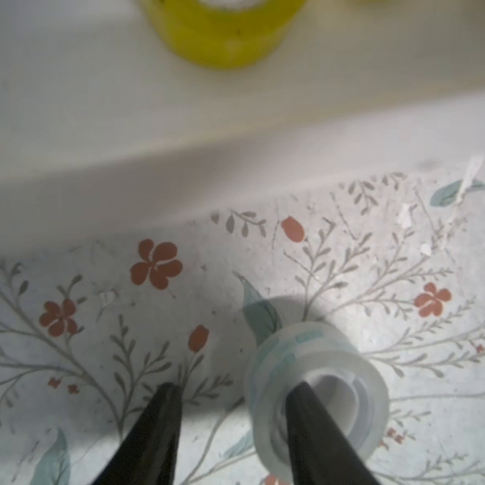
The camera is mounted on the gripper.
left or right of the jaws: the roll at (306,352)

Easy: right.

